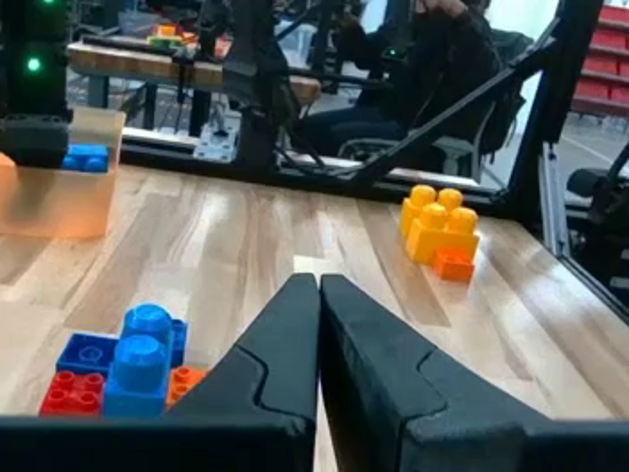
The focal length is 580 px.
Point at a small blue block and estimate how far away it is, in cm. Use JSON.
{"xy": [147, 322], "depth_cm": 31.8}
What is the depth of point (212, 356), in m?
0.40
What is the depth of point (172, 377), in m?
0.34
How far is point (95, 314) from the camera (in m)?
0.43
